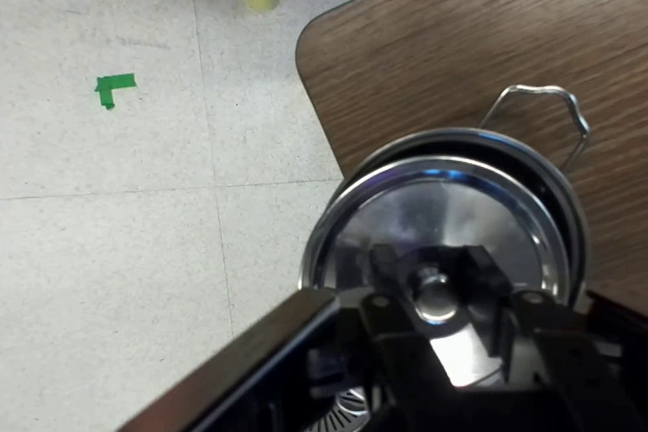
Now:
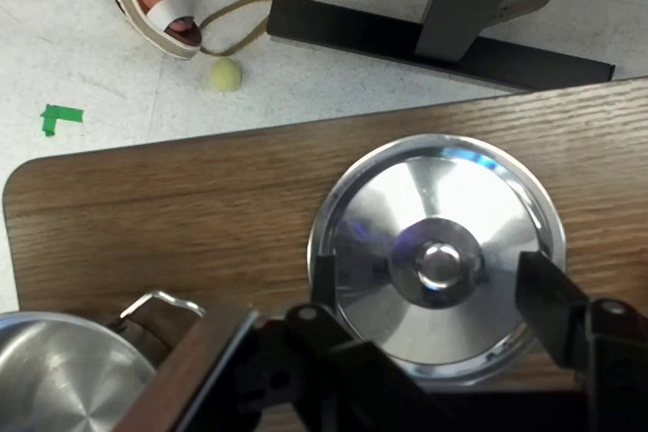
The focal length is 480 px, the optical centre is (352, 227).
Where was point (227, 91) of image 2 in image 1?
[266, 10]
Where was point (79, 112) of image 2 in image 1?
[130, 76]
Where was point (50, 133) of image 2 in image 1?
[110, 105]
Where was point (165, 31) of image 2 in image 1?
out of view
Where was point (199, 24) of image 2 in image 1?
out of view
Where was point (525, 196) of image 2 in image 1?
out of view
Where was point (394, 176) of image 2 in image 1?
out of view
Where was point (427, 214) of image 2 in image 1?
out of view
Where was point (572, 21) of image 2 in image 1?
out of view
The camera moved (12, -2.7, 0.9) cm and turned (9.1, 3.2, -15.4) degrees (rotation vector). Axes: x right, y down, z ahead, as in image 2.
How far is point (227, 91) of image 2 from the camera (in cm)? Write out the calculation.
Same point in image 1: (266, 10)
Lens distortion: small
With the camera's turn undone = (266, 10) rotated by (-9.1, -3.2, 15.4) degrees = (292, 77)
Shift in x = 292 − 227 = 65 px
Pixels from centre = 292 − 352 = -60 px
Depth = (focal length × move right − pixels from centre × move ahead) ÷ shift = (480 × 12 − (-60) × 0.9) ÷ 65 = (5760 − (-54)) ÷ 65 = 5814 ÷ 65 = 89.4 cm
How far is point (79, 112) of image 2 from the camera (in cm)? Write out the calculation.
Same point in image 1: (130, 76)
Lens distortion: small
With the camera's turn undone = (130, 76) rotated by (-9.1, -3.2, 15.4) degrees = (146, 98)
Shift in x = 146 − 79 = 67 px
Pixels from centre = 146 − 352 = -206 px
Depth = (focal length × move right − pixels from centre × move ahead) ÷ shift = (480 × 12 − (-206) × 0.9) ÷ 67 = (5760 − (-185.4)) ÷ 67 = 5945.4 ÷ 67 = 88.7 cm
